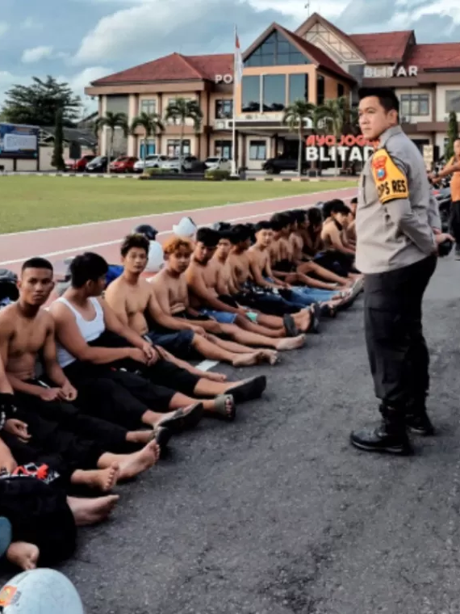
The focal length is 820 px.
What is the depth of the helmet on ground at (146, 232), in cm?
784.0
